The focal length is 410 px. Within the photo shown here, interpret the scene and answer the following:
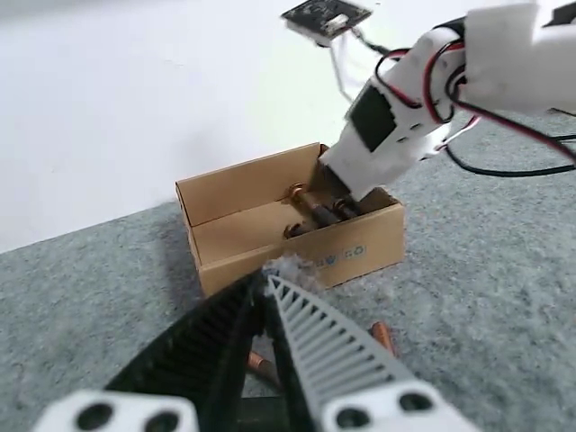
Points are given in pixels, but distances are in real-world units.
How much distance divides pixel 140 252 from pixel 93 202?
101 millimetres

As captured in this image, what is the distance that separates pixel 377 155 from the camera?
23.4cm

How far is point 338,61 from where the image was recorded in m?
0.469

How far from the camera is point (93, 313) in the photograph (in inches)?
12.82

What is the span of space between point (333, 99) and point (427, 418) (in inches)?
17.87

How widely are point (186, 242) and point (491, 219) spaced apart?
10.84 inches

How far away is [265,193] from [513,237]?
0.740 feet

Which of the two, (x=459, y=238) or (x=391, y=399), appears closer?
(x=391, y=399)

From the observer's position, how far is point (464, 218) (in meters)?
0.352

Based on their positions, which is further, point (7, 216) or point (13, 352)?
point (7, 216)

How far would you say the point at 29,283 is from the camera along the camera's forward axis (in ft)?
1.231

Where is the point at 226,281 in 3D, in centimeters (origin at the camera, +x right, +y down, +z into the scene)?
(-4.0, 4.3, 26.5)

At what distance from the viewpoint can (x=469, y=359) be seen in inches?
9.27

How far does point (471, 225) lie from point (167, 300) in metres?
0.257

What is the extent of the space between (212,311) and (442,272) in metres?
0.234

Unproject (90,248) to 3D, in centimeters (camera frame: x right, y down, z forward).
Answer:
(-19.9, 3.3, 41.0)

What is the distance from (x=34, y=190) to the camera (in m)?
0.417

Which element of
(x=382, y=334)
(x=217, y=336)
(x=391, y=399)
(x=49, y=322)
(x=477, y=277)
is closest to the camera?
(x=391, y=399)

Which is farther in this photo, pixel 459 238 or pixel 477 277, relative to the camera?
pixel 459 238

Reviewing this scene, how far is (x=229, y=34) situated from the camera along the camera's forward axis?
0.414m

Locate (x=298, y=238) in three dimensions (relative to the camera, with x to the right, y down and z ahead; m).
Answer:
(0.007, 0.015, 0.271)

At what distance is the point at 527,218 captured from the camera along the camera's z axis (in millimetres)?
338

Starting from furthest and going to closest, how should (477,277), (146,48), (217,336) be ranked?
(146,48) → (477,277) → (217,336)
